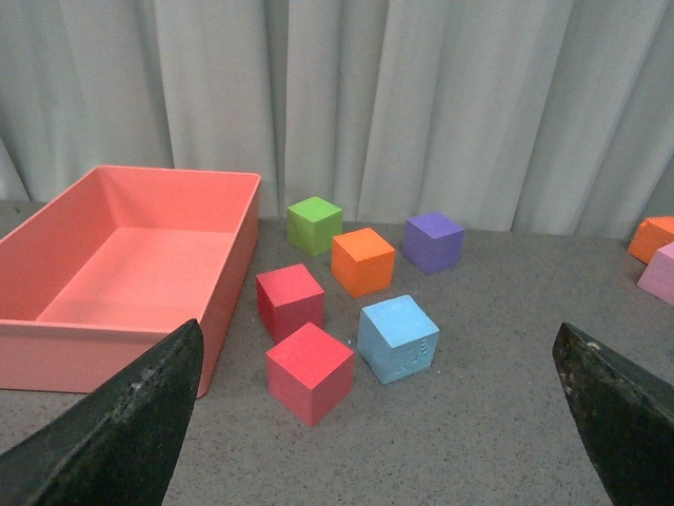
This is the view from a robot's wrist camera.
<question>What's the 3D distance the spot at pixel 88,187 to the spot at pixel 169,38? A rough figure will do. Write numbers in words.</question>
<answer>Twenty-three centimetres</answer>
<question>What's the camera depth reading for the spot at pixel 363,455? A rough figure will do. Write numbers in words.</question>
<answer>Thirty-seven centimetres</answer>
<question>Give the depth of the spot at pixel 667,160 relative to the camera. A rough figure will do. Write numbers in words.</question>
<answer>Sixty-five centimetres</answer>
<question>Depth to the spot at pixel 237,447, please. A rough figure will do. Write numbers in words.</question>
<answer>Thirty-seven centimetres</answer>
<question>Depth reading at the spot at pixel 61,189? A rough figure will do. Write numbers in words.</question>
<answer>Seventy-two centimetres</answer>
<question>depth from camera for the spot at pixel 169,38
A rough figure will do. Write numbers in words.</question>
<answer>Fifty-eight centimetres</answer>
